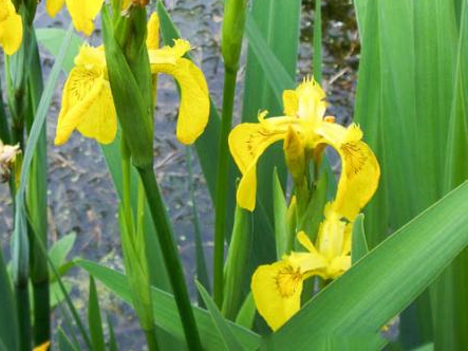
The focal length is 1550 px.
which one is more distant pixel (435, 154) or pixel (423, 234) pixel (435, 154)
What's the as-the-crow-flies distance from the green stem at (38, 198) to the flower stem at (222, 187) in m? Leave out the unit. 0.21
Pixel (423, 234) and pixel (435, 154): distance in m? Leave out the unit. 0.19
